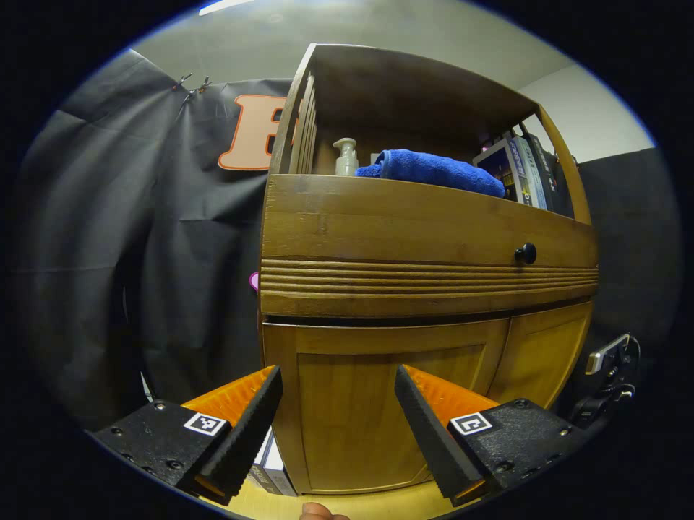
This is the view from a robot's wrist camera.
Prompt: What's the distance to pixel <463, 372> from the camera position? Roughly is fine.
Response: 21 cm, roughly.

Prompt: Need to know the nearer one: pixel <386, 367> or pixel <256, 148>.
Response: It's pixel <386, 367>.

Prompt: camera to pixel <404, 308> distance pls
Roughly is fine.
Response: Estimated at 19 cm.

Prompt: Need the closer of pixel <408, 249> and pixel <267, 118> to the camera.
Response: Pretty sure it's pixel <408, 249>.

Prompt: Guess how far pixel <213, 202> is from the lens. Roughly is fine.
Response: Maybe 46 cm.

